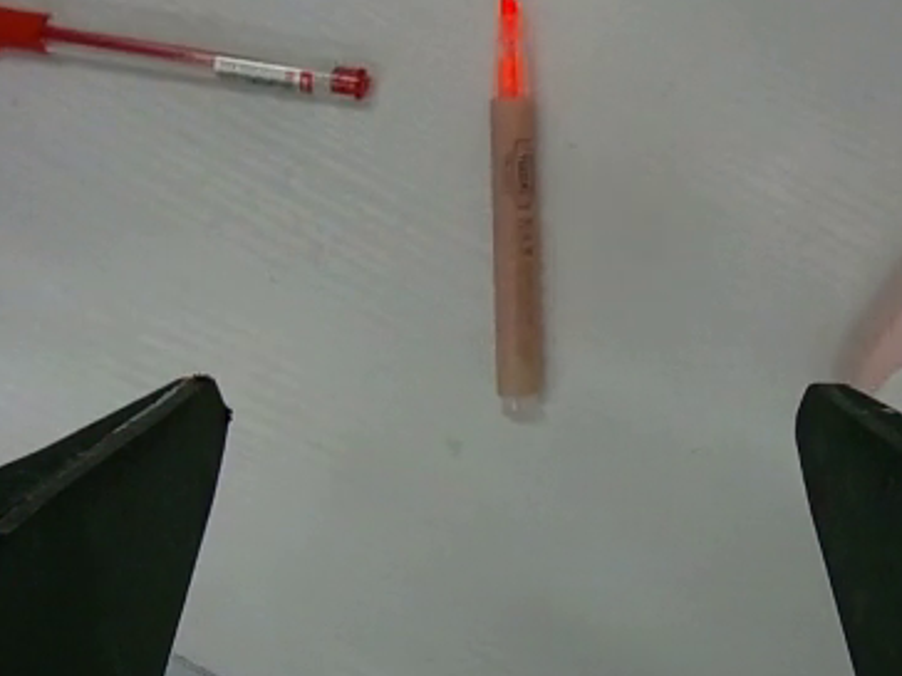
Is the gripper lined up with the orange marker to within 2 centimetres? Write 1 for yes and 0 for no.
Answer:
0
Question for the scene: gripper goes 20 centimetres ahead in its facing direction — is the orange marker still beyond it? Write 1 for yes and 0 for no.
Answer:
0
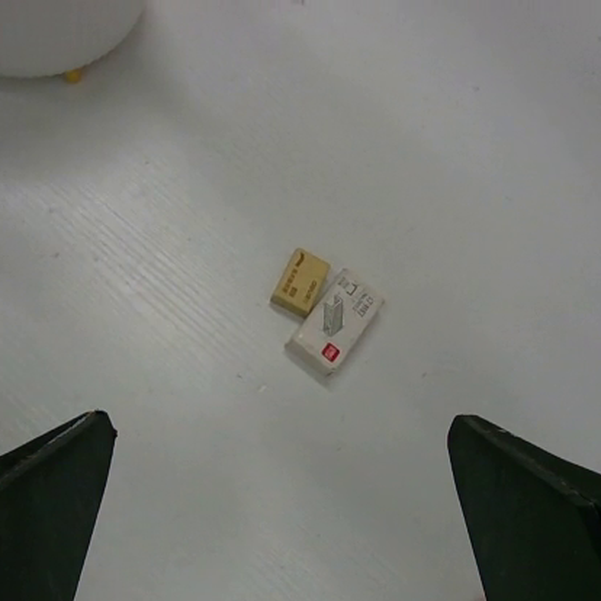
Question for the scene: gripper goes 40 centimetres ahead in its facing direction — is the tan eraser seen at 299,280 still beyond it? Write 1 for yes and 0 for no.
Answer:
0
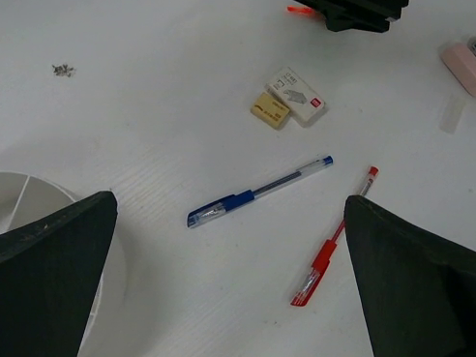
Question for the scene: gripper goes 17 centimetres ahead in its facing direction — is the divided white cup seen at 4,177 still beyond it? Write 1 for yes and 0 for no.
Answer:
0
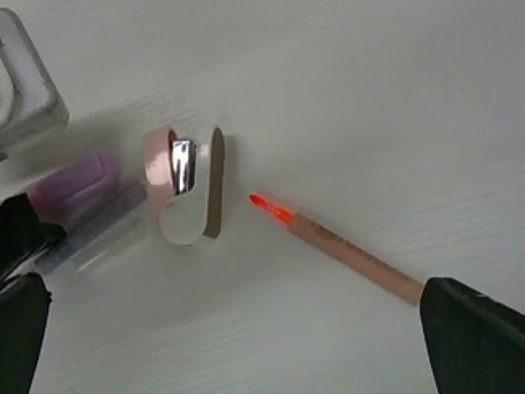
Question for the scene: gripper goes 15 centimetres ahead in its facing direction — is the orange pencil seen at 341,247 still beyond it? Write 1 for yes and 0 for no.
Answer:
0
